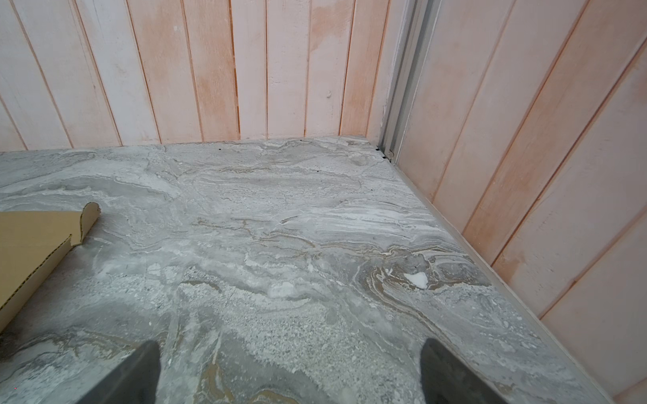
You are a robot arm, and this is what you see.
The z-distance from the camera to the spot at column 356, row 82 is 47.6 centimeters.
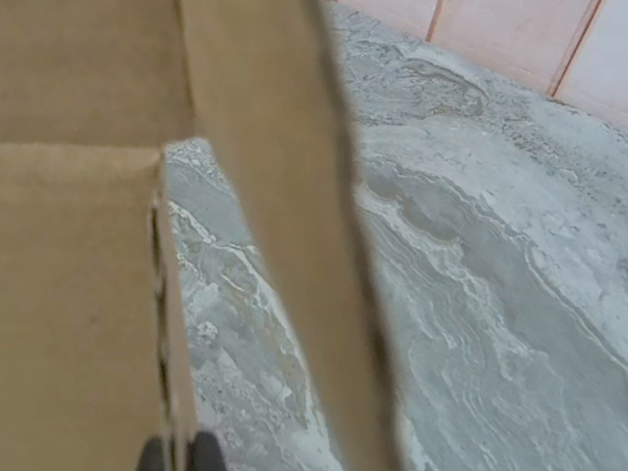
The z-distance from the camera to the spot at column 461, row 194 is 34.3 centimeters.
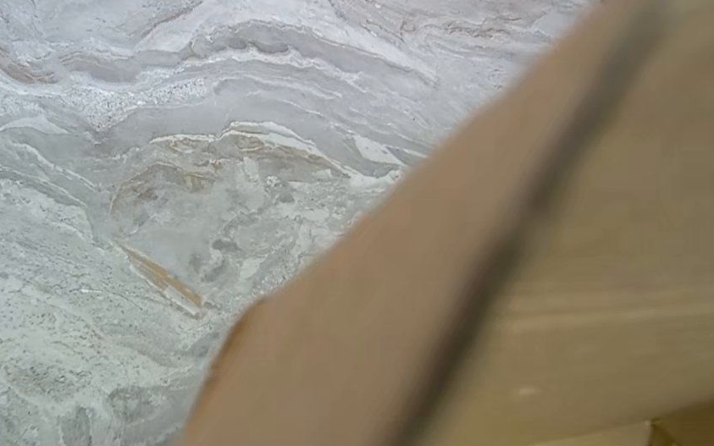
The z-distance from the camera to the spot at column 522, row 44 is 59.4 centimeters.
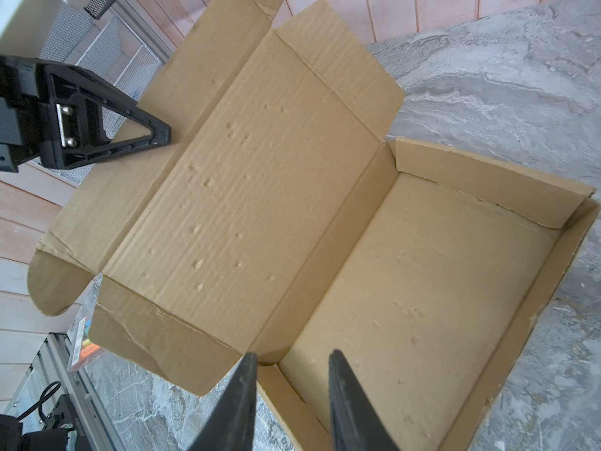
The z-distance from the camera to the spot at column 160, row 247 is 22.1 centimeters.
